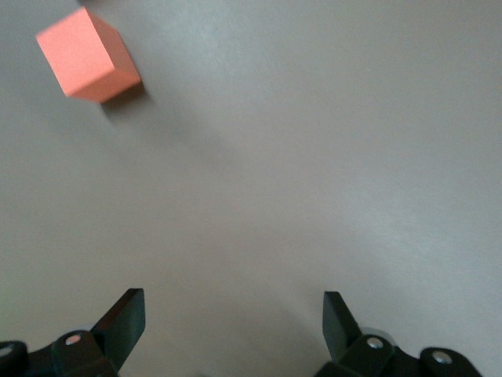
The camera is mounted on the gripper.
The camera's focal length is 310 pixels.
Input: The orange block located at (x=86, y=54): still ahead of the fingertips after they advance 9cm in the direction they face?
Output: Yes.
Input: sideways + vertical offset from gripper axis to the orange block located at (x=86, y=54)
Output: 15.2cm to the left and 18.4cm up.
